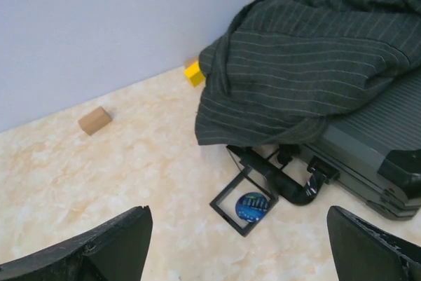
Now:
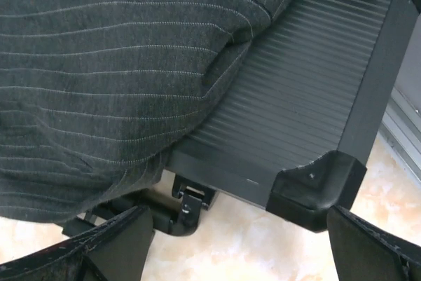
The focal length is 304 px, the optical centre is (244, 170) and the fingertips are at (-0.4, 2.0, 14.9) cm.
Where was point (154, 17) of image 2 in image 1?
[349, 49]
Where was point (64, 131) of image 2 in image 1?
[276, 97]
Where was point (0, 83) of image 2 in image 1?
[249, 72]
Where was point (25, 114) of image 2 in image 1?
[249, 92]
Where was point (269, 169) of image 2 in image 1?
[387, 146]
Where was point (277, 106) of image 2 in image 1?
[400, 117]
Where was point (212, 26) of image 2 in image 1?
[379, 57]
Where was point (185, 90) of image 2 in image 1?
[356, 82]
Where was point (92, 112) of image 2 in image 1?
[298, 89]
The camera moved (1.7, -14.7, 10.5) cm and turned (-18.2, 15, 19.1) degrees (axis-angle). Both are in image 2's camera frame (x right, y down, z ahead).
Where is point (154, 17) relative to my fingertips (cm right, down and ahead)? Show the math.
Match in image 1: (349, 49)
Lens distortion: small
With the camera's turn undone = (349, 49) rotated by (18.2, -15, -19.1) degrees = (209, -96)
Disparity in y = -96 - 17 = -113 px
Pixels from centre = -96 - 170 = -266 px
Depth = (focal length * move down - pixels from centre * move ahead) / disparity = (304 * (-14.7) - (-266) * 10.5) / (-113) = (-4468.8 - (-2793)) / (-113) = -1675.8 / (-113) = 14.8 cm
Right of the camera = (x - centre x) * depth / focal length = (154 - 244) * 14.8 / 304 = -4.4 cm
Down from the camera = (y - centre y) * depth / focal length = (17 - 170) * 14.8 / 304 = -7.4 cm
From the fingertips = (right, down, depth) - fingertips = (-4.4, -7.4, 14.8) - (-0.4, 2.0, 14.9) = (-4.0, -9.4, -0.1) cm
Is that point where the fingertips would close? no
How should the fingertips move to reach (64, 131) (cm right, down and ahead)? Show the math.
Match in image 1: (276, 97)
Lens distortion: small
With the camera's turn undone = (276, 97) rotated by (18.2, -15, -19.1) degrees = (147, -13)
Disparity in y = -13 - 131 = -144 px
Pixels from centre = -13 - 170 = -183 px
Depth = (focal length * move down - pixels from centre * move ahead) / disparity = (304 * (-14.7) - (-183) * 10.5) / (-144) = (-4468.8 - (-1921.5)) / (-144) = -2547.3 / (-144) = 17.7 cm
Right of the camera = (x - centre x) * depth / focal length = (64 - 244) * 17.7 / 304 = -10.5 cm
Down from the camera = (y - centre y) * depth / focal length = (131 - 170) * 17.7 / 304 = -2.3 cm
From the fingertips = (right, down, depth) - fingertips = (-10.5, -2.3, 17.7) - (-0.4, 2.0, 14.9) = (-10.1, -4.3, 2.8) cm
Is that point where the fingertips would close? no
